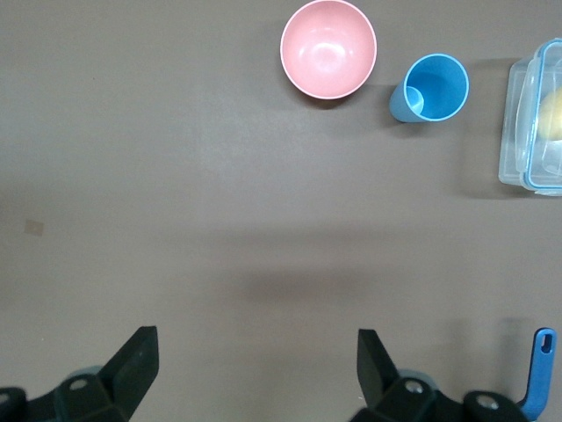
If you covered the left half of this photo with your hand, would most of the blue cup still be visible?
yes
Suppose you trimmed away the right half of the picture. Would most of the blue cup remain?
no
